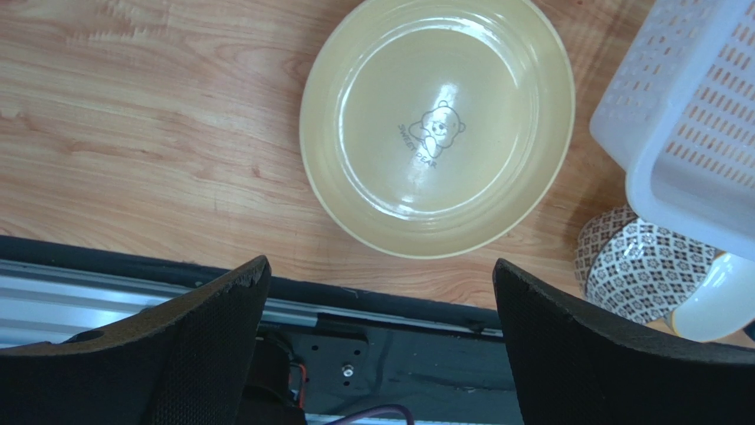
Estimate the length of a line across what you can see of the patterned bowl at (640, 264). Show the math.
Physical span ≈ 10.7 cm
Edge pixels: (579, 239), (691, 294)
Span in the image = √((691 - 579)² + (294 - 239)²) = 125 px
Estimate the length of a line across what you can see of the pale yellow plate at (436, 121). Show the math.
Physical span ≈ 19.9 cm
Edge pixels: (299, 128), (571, 128)
Span in the image = 571 - 299 = 272 px
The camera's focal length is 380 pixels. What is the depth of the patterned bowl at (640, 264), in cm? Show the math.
Distance from the camera = focal length × physical span / span in the image = 380 × 10.7 / 125 = 32.5 cm
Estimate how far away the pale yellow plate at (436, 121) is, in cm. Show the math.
Distance from the camera = focal length × physical span / span in the image = 380 × 19.9 / 272 = 27.8 cm
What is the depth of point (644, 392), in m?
0.063
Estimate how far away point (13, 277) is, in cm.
28.6
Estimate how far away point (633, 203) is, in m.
0.227
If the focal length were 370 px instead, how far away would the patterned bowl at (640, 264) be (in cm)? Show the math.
Distance from the camera = focal length × physical span / span in the image = 370 × 10.7 / 125 = 31.7 cm
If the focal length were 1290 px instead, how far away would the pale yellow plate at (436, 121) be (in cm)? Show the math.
Distance from the camera = focal length × physical span / span in the image = 1290 × 19.9 / 272 = 94.4 cm
